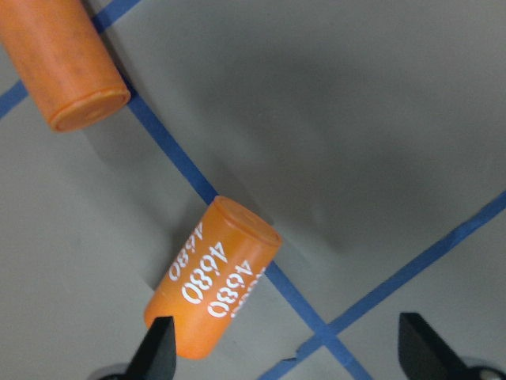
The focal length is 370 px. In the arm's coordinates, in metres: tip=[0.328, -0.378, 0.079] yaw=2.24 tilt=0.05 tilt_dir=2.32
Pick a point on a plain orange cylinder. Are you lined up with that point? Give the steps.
Plain orange cylinder: pixel (62, 61)
Going straight down, the gripper lands at: (269, 267)
Error right in the image ≈ -0.104 m
Error up in the image ≈ 0.122 m
Image right, in the arm's axes = (cos(yaw), sin(yaw)) = (cos(2.24), sin(2.24)) = (-0.620, 0.784)
Image up, in the arm's axes = (-sin(yaw), cos(yaw)) = (-0.784, -0.620)
Move = error right × image right + error up × image up = -0.104 × (-0.620, 0.784) + 0.122 × (-0.784, -0.620) = (-0.031, -0.157) m
Goal = tip + move = (0.328, -0.378) + (-0.031, -0.157) = (0.297, -0.535) m
Distance to move = √((-0.031)² + (-0.157)²) = 0.160 m
Lined up (within 0.02 m)? 0.160 ≥ 0.02, so no
